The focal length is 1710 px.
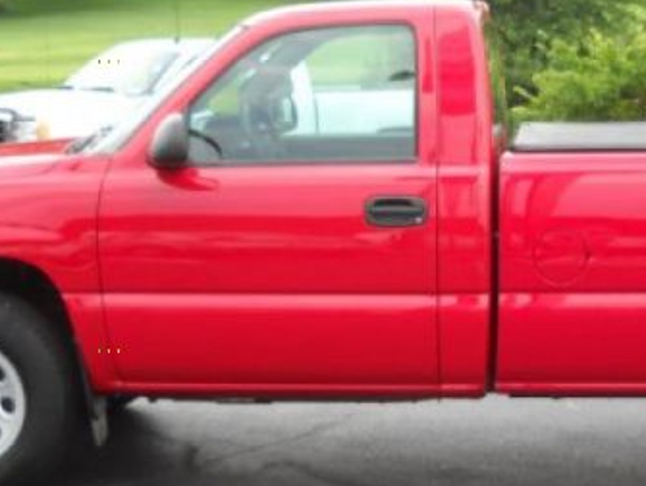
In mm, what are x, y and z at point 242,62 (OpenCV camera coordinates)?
(-306, -687, 6570)

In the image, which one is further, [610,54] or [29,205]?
[610,54]

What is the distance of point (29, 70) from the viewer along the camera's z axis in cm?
3794

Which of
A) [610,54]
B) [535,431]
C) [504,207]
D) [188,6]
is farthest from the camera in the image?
[188,6]

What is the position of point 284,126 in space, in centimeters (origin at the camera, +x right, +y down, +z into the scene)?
(-14, -44, 653)

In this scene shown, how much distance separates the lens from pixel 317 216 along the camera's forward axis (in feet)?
20.8

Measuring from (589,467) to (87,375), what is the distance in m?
2.11

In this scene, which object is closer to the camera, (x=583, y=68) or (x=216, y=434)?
(x=216, y=434)

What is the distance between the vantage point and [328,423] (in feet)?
26.3

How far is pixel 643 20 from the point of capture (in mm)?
22081

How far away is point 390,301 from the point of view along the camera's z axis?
6.32m

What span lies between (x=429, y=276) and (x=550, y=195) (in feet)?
1.77

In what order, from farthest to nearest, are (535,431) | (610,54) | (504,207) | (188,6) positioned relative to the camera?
(188,6)
(610,54)
(535,431)
(504,207)

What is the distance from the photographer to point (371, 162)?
6392mm

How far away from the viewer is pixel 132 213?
6.48 metres

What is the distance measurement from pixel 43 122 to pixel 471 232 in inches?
434

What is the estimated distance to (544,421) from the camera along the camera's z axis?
7980 millimetres

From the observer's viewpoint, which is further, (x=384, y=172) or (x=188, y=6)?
(x=188, y=6)

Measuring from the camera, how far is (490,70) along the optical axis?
6838 millimetres

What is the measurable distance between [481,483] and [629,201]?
4.72 feet

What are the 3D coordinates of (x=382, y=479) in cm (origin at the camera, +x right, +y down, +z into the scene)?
(24, 97, 699)

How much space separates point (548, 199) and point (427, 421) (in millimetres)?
2125

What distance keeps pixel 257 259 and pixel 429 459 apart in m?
1.43
